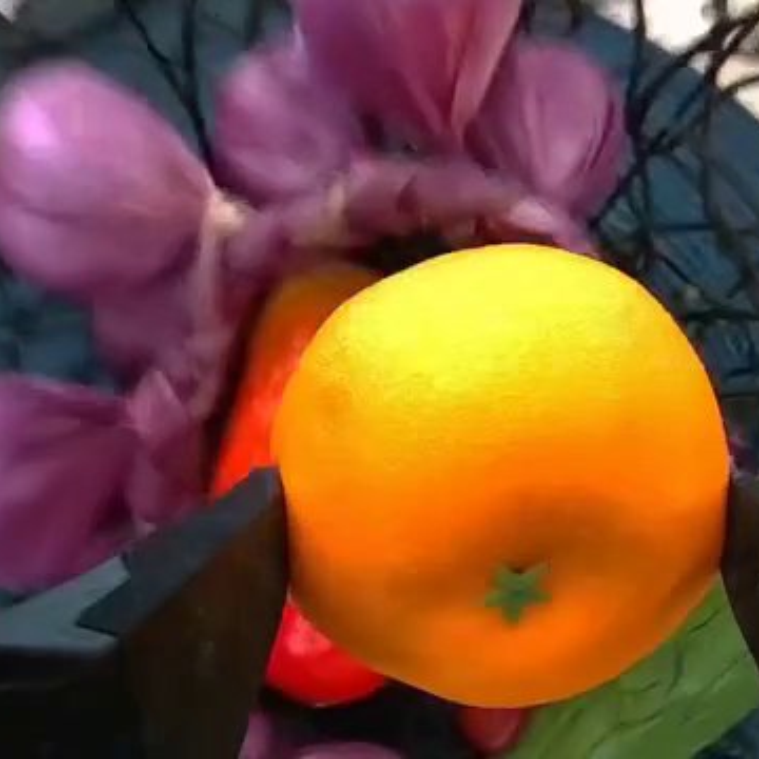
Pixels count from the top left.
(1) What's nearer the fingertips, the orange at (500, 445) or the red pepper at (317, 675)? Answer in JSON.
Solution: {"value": "orange"}
